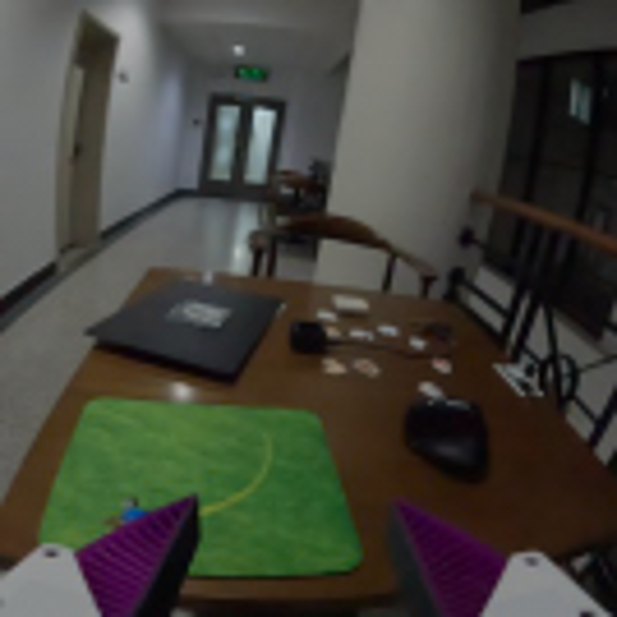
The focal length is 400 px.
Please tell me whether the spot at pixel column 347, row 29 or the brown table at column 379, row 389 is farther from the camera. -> I'd go with the spot at pixel column 347, row 29.
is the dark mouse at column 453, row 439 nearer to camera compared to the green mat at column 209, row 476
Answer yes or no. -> No.
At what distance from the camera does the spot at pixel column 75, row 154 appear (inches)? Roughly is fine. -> The depth is 119 in.
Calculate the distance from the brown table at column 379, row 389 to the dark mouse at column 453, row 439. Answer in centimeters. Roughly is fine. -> Around 16 cm.
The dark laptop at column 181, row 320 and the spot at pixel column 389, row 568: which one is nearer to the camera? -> It's the spot at pixel column 389, row 568.
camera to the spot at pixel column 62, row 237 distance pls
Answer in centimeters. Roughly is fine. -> 310 cm, roughly.
